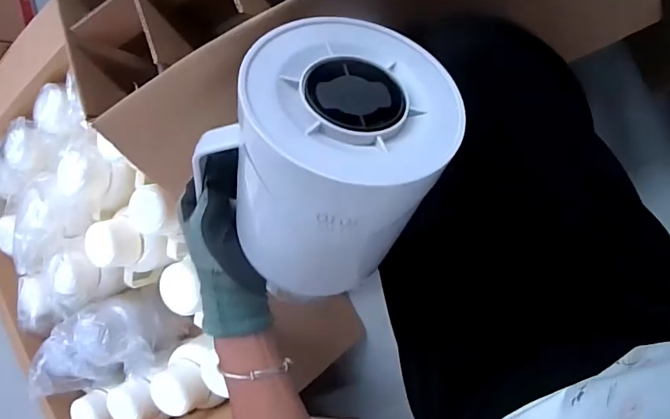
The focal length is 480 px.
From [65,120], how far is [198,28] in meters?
0.362

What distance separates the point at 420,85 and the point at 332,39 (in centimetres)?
6.1

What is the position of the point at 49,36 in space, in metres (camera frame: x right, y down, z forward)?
(-0.548, -0.332, 0.771)

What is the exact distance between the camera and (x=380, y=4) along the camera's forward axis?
0.430 metres

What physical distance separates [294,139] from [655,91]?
698mm

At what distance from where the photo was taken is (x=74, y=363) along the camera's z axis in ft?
2.496

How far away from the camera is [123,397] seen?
752mm

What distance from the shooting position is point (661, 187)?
0.627 metres

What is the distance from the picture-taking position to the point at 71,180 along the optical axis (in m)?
0.726

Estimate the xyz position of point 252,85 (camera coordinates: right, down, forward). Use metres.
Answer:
(-0.043, -0.066, 0.248)

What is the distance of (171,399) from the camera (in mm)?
703

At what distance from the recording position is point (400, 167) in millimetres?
245

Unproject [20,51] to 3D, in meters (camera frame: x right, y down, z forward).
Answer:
(-0.665, -0.333, 0.828)

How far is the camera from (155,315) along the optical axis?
85.0 cm

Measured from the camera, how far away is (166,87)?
460mm

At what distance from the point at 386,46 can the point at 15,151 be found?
0.807m
